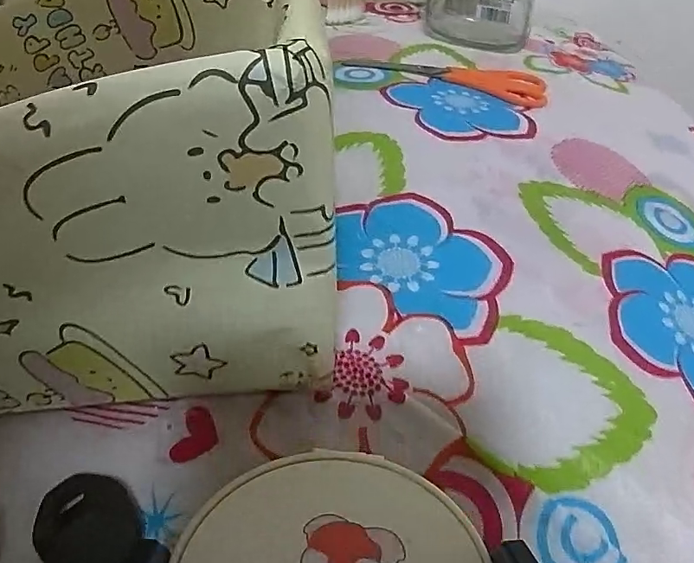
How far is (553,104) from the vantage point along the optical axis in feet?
0.961

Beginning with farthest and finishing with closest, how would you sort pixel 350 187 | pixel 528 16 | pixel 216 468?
1. pixel 528 16
2. pixel 350 187
3. pixel 216 468

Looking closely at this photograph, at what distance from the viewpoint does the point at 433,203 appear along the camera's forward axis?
21.3 centimetres

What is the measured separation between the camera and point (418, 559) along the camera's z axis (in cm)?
10.1

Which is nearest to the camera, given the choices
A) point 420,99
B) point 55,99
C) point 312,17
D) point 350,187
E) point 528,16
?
point 55,99

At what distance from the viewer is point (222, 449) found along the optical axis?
0.448 feet

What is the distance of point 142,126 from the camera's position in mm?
83

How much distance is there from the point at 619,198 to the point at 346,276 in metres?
0.138

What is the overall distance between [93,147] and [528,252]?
15.6cm

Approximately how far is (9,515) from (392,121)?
0.778ft

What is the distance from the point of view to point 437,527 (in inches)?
4.20

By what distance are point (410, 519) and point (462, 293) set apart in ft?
0.288

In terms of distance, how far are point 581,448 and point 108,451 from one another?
136 millimetres

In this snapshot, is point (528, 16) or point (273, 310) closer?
point (273, 310)

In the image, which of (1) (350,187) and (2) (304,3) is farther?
(1) (350,187)

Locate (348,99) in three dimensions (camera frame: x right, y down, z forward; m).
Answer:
(0.001, -0.101, 0.283)

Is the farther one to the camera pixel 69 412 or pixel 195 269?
pixel 69 412

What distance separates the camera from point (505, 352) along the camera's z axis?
0.159 m

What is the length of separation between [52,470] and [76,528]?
0.024 meters

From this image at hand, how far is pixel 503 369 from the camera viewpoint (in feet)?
0.507

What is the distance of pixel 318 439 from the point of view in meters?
0.138

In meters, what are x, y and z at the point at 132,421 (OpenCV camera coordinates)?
(-0.063, 0.039, 0.143)

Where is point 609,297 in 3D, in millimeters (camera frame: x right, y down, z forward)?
(95, 1, 178)
